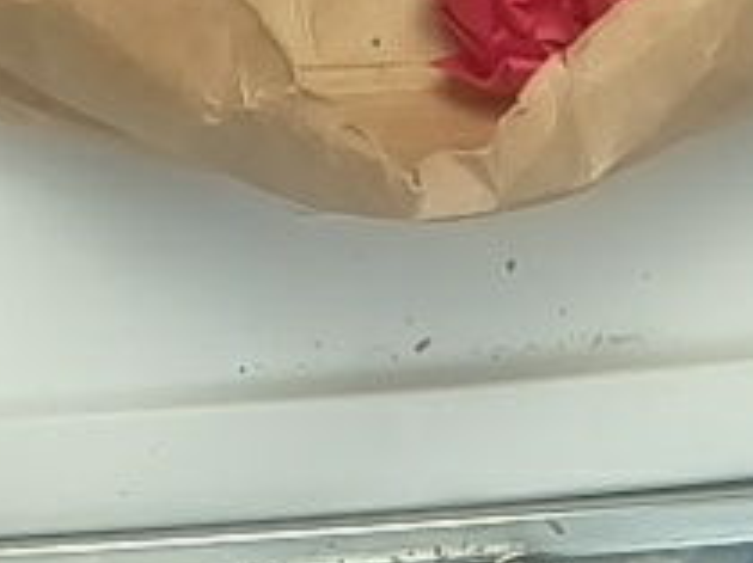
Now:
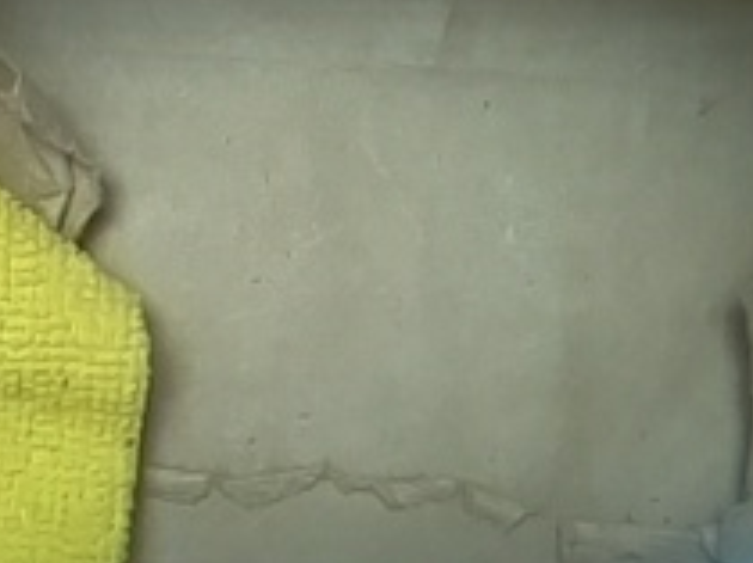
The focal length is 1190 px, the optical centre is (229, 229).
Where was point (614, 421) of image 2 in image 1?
out of view
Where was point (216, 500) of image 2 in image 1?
out of view
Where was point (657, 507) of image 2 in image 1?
out of view
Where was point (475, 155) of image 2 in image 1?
out of view
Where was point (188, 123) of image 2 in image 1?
out of view
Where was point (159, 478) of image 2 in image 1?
out of view
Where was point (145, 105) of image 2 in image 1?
out of view
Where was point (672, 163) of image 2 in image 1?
out of view
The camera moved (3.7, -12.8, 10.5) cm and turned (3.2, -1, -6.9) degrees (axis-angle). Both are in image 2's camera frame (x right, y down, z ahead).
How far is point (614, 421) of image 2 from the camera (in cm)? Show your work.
In image 1: out of view, so can't triangulate
Estimated depth ~ 14.6 cm
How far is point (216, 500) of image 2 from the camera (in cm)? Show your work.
In image 1: out of view, so can't triangulate
Estimated depth ~ 14.8 cm
